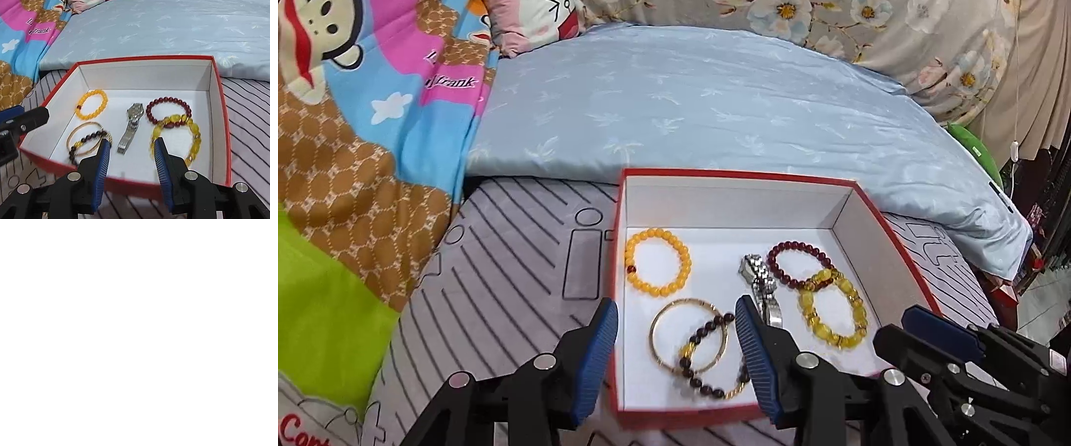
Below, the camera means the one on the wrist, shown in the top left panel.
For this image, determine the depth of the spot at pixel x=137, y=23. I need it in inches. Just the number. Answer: 17.2
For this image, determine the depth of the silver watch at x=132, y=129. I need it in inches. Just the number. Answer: 9.3
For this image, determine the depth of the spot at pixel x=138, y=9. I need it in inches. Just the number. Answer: 21.5
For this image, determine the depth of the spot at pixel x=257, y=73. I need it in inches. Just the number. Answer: 9.2
